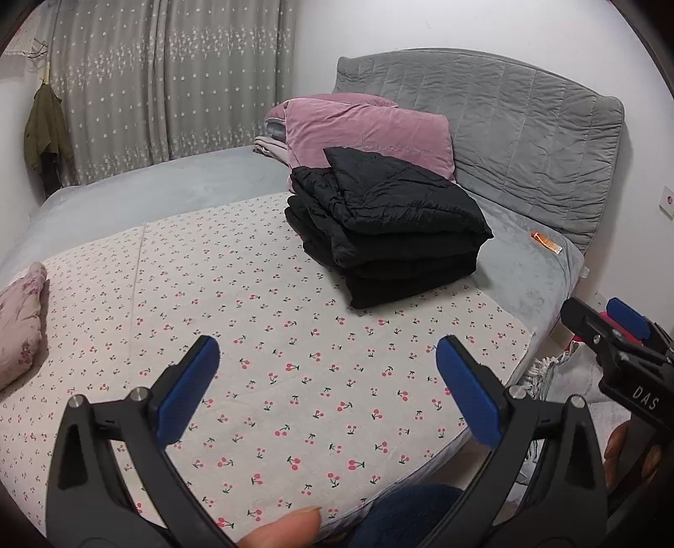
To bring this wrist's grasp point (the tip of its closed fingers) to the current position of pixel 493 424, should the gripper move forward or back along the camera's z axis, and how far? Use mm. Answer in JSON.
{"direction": "back", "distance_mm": 66}

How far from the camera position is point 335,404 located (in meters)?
0.26

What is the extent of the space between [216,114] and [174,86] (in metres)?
0.52

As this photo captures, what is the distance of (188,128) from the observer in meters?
1.86

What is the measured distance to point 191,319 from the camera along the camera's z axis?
1.111 feet

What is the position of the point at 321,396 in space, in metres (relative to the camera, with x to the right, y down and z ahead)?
(-0.007, 0.141, 0.268)

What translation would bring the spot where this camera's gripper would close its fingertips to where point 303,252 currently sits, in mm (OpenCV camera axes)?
(-46, -69, 366)

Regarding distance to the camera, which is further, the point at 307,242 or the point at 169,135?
the point at 169,135

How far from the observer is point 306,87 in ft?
6.87

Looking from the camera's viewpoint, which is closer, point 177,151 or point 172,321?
point 172,321

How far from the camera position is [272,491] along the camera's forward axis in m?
0.17

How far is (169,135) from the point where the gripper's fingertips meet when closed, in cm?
253.6

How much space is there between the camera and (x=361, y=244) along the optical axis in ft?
1.13

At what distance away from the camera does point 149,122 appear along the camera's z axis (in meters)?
1.62

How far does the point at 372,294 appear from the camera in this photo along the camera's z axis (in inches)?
15.02

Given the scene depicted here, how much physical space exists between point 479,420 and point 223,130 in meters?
2.58

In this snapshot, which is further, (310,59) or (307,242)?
(310,59)

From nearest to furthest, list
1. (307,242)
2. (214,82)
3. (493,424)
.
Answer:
1. (493,424)
2. (307,242)
3. (214,82)

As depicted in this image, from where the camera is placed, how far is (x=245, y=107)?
78.77 inches

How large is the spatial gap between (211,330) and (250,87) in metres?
2.44

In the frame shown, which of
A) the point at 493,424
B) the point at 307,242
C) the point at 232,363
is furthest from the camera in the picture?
the point at 307,242

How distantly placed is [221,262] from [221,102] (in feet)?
7.23

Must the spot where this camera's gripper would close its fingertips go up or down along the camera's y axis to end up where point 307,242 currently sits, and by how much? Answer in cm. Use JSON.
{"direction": "up", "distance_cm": 8.8}

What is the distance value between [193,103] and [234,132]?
51.6 cm

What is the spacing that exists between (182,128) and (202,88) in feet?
1.35

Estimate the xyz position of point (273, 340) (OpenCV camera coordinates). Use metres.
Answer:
(-0.070, 0.091, 0.328)

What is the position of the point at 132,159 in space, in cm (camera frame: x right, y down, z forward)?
(-176.1, -100.1, 171.1)
